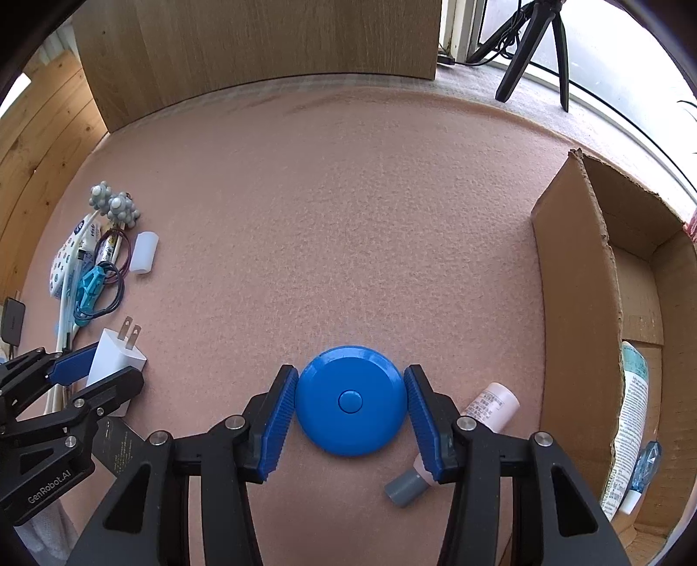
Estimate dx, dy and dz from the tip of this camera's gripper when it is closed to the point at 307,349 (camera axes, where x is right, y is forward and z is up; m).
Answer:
(-0.022, 0.002, 0.013)

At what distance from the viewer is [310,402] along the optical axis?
10.9 cm

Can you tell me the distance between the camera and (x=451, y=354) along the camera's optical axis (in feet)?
0.413

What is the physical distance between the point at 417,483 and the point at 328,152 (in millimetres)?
209

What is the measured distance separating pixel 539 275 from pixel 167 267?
244 mm

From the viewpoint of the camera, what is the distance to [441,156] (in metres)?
0.168

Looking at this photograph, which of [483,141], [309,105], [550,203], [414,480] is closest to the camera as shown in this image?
[414,480]

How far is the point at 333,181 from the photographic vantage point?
0.538 ft

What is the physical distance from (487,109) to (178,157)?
30.3cm

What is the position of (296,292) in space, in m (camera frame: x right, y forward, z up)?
(-0.028, 0.141, 0.005)

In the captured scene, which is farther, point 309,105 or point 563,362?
point 309,105

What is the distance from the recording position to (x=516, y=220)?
0.486ft

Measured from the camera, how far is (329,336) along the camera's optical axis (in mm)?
133

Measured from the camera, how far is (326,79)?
223 mm

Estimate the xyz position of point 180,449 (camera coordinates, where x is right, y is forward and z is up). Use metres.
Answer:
(-0.054, 0.064, -0.047)

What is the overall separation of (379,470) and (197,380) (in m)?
0.107

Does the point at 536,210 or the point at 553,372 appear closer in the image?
the point at 553,372

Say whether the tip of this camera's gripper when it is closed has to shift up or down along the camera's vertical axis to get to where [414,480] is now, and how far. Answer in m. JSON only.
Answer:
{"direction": "down", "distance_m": 0.040}

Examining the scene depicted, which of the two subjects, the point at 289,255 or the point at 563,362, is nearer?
the point at 563,362

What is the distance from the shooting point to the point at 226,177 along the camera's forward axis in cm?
17.5

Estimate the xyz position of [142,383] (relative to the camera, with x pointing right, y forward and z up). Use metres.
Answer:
(-0.126, 0.122, -0.049)

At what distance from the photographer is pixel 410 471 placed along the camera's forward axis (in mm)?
100

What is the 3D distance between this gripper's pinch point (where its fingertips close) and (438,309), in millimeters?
56

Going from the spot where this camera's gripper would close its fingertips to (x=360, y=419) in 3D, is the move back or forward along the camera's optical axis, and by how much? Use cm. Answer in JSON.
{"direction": "back", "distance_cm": 2.3}

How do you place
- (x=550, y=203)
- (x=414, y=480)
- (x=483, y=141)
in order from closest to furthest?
1. (x=414, y=480)
2. (x=550, y=203)
3. (x=483, y=141)

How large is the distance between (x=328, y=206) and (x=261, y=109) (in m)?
0.158

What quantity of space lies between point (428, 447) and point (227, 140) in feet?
0.862
